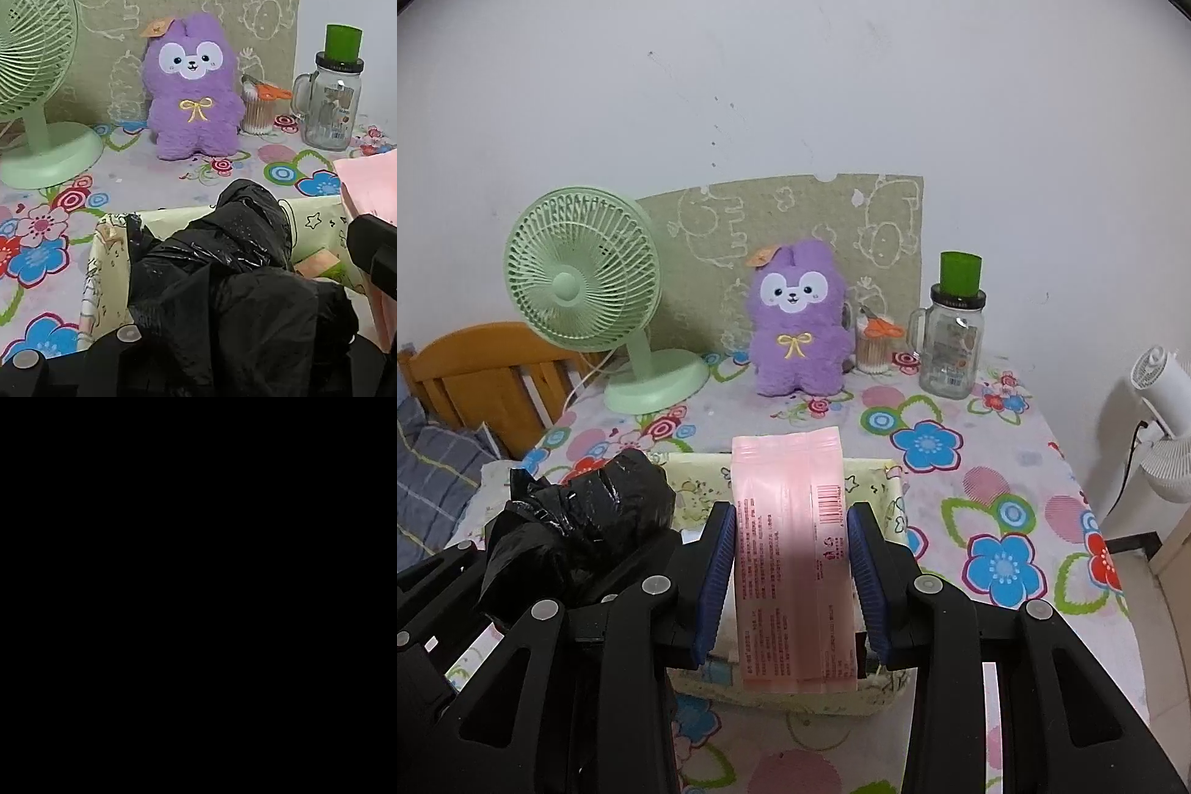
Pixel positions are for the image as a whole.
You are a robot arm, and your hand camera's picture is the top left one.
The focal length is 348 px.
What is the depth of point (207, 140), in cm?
47.6
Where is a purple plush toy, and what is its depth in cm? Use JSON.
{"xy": [192, 93], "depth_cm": 45.7}
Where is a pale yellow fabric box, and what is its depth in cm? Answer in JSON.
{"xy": [93, 282], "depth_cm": 18.9}
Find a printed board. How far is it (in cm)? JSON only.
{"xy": [184, 11], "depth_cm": 50.4}
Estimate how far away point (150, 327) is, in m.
0.066
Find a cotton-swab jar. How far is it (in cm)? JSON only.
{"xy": [259, 113], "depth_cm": 53.8}
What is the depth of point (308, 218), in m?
0.259
